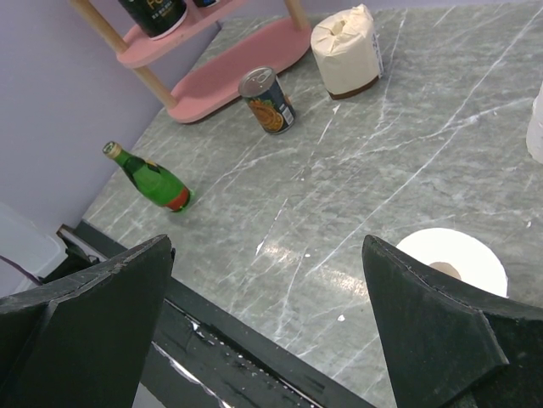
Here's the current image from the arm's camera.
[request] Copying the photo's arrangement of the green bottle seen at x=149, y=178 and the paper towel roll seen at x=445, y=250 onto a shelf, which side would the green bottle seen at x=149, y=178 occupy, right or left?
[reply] Left
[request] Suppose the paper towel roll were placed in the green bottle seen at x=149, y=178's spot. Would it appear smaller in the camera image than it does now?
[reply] Yes
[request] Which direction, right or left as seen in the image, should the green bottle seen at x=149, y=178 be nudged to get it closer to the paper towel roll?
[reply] Right
